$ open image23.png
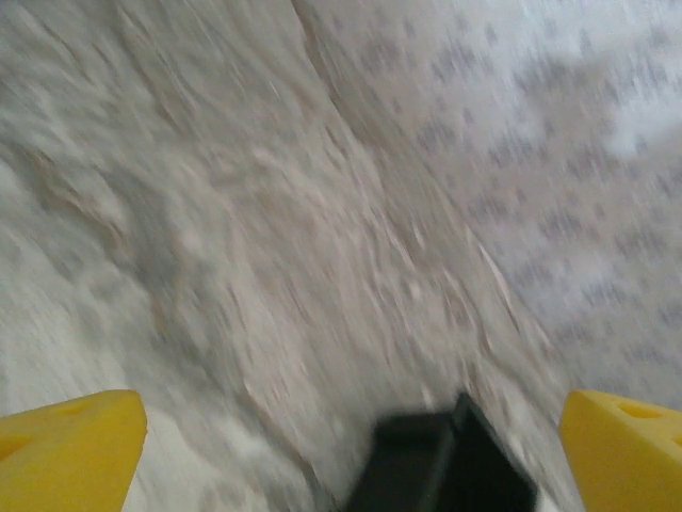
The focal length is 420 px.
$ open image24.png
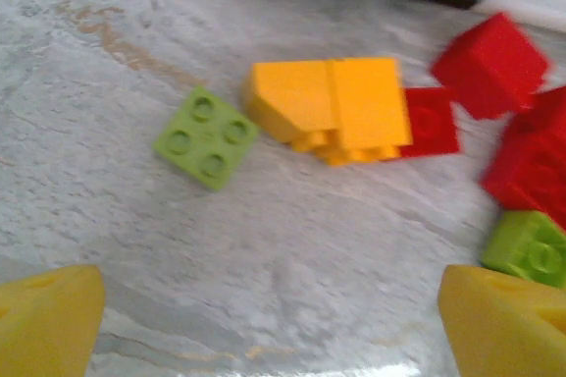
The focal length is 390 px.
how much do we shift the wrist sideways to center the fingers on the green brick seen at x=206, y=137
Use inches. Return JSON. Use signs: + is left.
{"left_in": 1.0}
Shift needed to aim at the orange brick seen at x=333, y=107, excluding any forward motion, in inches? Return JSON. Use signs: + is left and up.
{"left_in": -1.0, "up_in": 0.7}
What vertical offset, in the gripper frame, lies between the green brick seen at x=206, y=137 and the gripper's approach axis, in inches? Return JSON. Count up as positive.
{"up_in": 0.3}
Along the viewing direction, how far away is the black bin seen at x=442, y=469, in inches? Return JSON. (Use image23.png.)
{"result_in": 10.6}
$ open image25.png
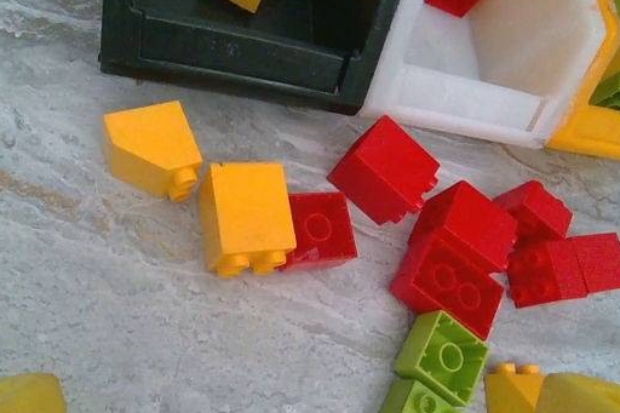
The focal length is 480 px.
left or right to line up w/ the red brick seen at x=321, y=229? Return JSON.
{"result": "right"}
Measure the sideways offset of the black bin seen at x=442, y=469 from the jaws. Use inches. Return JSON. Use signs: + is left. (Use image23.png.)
{"left_in": -2.4}
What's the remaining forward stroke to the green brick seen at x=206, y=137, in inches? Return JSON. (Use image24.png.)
{"result_in": 2.7}
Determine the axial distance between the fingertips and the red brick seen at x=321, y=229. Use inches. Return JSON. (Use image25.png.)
{"result_in": 4.9}
